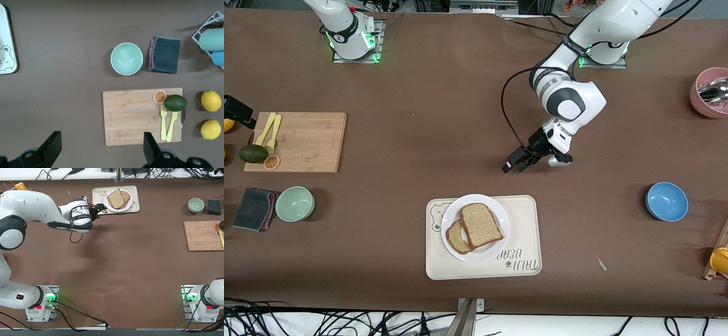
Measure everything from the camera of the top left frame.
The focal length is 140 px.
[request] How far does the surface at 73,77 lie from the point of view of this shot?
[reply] 578 millimetres
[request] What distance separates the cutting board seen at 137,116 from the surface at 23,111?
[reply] 486 millimetres
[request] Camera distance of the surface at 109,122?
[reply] 589 millimetres
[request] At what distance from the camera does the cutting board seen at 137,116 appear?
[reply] 585 millimetres
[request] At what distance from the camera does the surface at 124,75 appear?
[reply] 578 millimetres
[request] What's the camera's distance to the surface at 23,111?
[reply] 593 millimetres
